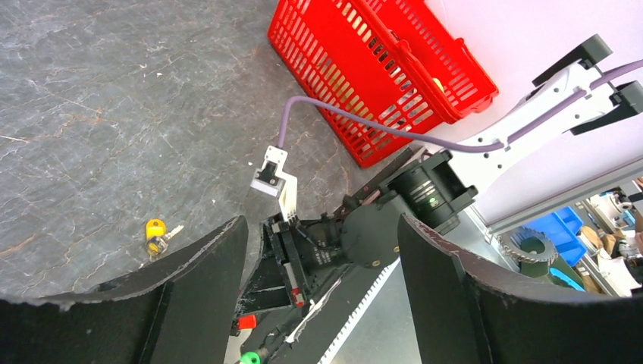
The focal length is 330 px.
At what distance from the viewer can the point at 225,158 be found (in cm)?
51.9

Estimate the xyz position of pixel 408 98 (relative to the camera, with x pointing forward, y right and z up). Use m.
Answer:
(0.574, 0.143, 0.148)

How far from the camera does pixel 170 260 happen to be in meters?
0.094

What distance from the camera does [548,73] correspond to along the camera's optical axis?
39.2 centimetres

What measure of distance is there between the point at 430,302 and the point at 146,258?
1.237 feet

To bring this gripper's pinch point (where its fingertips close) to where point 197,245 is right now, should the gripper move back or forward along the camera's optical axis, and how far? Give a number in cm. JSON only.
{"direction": "back", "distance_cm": 4.2}

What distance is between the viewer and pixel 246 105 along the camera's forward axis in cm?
60.4

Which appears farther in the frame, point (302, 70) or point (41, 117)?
point (302, 70)

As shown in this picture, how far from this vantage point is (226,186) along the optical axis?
496mm

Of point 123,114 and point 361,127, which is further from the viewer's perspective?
point 361,127

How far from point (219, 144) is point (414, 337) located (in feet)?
1.516

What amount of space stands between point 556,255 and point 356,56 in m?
0.767

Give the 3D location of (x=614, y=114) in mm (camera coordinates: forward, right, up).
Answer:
(339, 301, 72)

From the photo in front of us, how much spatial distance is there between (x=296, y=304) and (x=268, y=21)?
0.681m

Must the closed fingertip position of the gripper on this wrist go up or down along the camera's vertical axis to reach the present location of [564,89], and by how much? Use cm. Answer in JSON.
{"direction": "up", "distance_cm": 11.5}

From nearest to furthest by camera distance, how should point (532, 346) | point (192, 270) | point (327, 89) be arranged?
point (532, 346)
point (192, 270)
point (327, 89)

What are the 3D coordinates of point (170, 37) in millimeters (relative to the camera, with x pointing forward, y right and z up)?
(577, -277, 258)

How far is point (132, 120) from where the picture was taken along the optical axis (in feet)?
1.505

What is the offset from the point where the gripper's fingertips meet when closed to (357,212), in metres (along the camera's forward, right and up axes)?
(0.131, 0.028, -0.007)

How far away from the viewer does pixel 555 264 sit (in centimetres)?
91.7

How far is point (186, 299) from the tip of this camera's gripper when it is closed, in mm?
75

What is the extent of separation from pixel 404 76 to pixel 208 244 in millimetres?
527

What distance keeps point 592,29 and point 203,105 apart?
0.751 meters

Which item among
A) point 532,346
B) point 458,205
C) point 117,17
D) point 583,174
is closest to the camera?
point 532,346

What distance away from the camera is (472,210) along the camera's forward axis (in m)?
0.890

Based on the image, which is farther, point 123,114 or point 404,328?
point 404,328

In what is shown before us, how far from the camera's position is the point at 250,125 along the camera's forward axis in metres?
0.585
